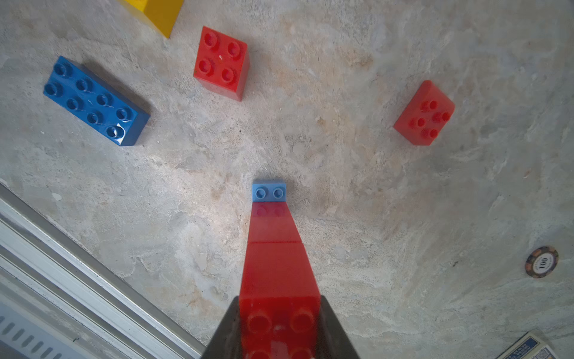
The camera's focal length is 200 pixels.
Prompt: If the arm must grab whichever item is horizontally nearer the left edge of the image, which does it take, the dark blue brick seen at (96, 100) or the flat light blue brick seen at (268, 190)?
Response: the dark blue brick

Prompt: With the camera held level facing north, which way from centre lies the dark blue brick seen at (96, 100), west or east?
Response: west

